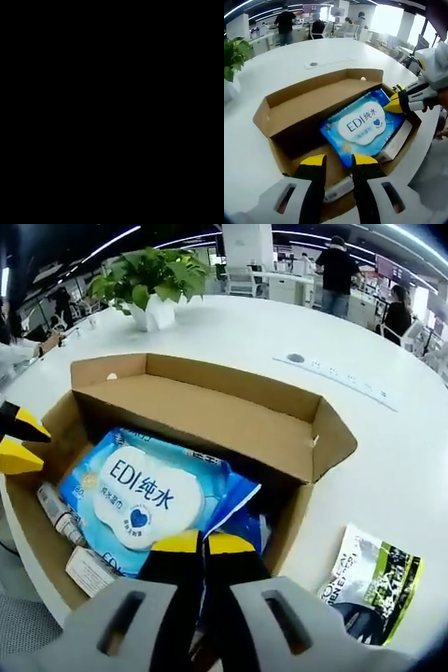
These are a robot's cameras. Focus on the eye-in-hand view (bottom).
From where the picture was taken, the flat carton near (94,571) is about 100 mm away.
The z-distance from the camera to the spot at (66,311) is 3169 mm.
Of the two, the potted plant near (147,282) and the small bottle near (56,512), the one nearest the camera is the small bottle.
